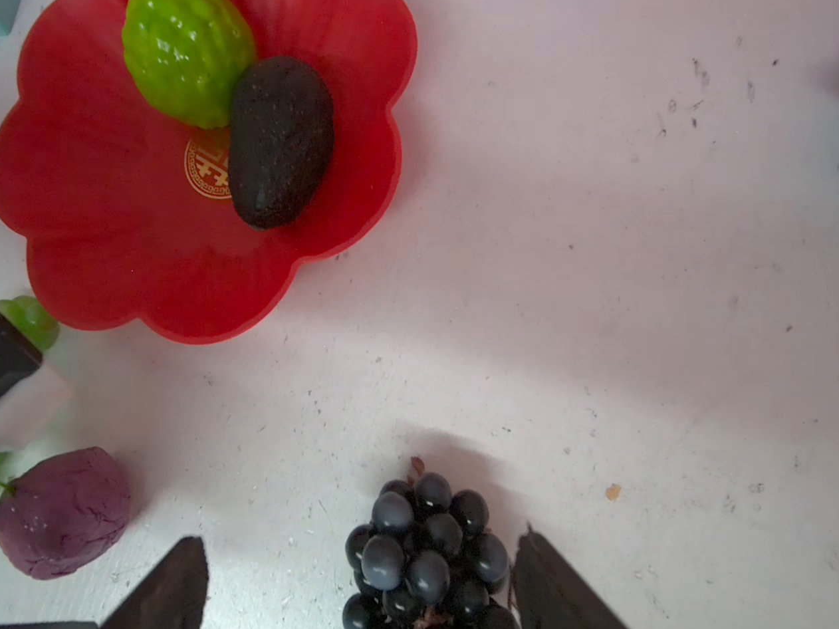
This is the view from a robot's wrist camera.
Suppose the gripper grabbed at its current spot and missed the ball; from the camera's view, was the miss to the right or left of the ball?
1. left
2. right
2. right
Does the right side of the frame lie nearer to the bowl at x=94, y=183 than the left side does?
1. yes
2. no
2. no
Could the gripper sweep through the whole right half of the photo and hit the ball?
1. no
2. yes
1. no
